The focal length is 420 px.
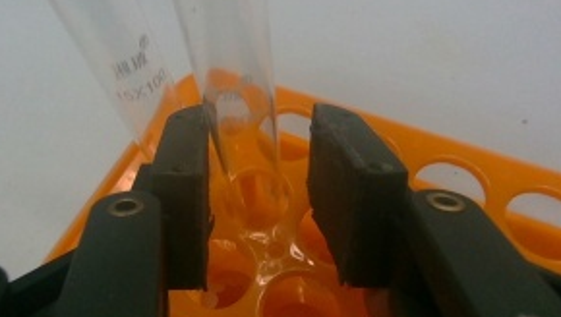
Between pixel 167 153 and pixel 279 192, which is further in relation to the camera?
pixel 279 192

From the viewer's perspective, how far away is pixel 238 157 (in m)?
0.091

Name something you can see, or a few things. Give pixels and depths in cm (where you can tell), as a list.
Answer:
- orange rack [498, 178]: 11.7 cm
- glass tube [231, 78]

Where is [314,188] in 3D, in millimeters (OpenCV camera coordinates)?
(7, 7, 98)

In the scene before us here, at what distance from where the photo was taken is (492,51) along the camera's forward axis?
208mm

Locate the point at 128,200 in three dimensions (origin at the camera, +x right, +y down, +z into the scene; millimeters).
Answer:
(-27, 7, 72)

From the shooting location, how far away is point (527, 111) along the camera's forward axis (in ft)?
0.623

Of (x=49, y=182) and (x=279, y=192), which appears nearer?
(x=279, y=192)

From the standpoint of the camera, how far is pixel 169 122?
8.8 centimetres

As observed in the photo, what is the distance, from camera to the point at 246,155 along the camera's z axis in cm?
9.2

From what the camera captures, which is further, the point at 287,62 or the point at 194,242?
the point at 287,62

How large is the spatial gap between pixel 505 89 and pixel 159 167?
6.86 inches

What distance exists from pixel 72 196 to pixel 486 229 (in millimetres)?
156

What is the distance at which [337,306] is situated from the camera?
0.330ft

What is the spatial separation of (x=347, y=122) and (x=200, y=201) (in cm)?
3.7

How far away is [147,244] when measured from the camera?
0.062 meters

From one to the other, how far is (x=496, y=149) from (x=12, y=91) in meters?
0.227

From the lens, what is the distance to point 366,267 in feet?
0.270
